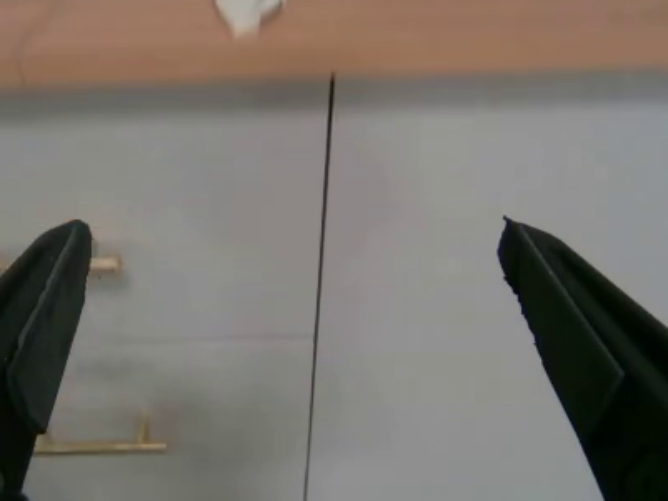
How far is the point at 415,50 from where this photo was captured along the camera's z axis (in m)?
0.267

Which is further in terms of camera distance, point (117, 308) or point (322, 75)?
point (117, 308)

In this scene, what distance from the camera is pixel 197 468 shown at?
0.575 metres

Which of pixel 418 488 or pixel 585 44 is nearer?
pixel 585 44

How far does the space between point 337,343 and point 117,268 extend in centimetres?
19.3

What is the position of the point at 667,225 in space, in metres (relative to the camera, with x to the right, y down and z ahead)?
(0.216, -0.016, 0.389)

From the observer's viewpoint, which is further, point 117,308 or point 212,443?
point 212,443

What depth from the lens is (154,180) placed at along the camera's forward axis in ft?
0.993

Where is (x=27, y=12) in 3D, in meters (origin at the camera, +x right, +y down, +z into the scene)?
(-0.165, -0.129, 0.275)

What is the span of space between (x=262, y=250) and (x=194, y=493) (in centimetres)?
40.8

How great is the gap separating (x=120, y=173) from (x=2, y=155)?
0.063 meters

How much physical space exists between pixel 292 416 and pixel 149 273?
0.231 metres

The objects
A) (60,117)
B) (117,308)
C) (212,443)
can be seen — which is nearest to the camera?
(60,117)

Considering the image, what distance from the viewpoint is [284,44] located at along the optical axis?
0.255m

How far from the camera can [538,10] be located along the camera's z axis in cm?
29.9

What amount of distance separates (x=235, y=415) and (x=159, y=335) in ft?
0.455

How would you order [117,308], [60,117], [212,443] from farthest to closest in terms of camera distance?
[212,443]
[117,308]
[60,117]

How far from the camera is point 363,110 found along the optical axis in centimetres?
29.0

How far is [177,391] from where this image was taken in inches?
18.27

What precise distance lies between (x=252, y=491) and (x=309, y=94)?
51.7cm

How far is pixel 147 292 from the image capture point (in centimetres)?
37.1

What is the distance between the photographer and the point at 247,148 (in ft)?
0.973

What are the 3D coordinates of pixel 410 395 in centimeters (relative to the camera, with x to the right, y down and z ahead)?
(6.9, 13.4, 51.7)
